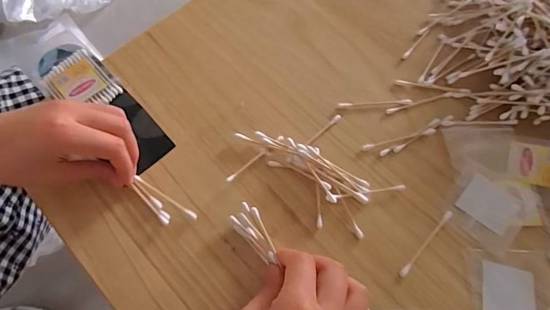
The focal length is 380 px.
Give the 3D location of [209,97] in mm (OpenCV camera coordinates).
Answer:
(-64, -55, 362)

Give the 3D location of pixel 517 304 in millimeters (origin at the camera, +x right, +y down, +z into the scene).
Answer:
(183, 113, 312)

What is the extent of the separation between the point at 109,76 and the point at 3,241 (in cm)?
22.7

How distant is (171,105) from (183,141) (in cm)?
3.9

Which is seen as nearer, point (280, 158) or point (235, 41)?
point (280, 158)

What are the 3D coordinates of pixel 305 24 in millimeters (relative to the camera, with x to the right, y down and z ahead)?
(31, -137, 406)

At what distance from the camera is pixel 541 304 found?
1.036 feet

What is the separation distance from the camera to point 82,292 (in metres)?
0.698

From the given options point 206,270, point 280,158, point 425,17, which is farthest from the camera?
point 425,17

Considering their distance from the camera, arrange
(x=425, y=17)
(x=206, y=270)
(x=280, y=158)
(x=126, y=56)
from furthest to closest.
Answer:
(x=425, y=17), (x=126, y=56), (x=280, y=158), (x=206, y=270)

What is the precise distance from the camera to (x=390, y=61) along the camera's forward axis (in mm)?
390

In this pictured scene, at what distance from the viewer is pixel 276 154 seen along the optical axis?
1.113 ft

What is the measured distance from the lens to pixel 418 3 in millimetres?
423

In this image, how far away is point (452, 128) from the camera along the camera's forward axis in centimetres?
36.6

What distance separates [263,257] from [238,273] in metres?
0.024

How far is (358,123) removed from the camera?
0.362 metres

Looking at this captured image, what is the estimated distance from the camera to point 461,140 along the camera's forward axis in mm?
362

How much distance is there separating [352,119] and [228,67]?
0.428ft

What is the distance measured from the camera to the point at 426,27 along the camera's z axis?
1.342 ft

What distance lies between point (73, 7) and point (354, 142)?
2.938ft

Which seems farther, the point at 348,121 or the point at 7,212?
the point at 7,212

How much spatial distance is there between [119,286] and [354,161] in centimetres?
22.2
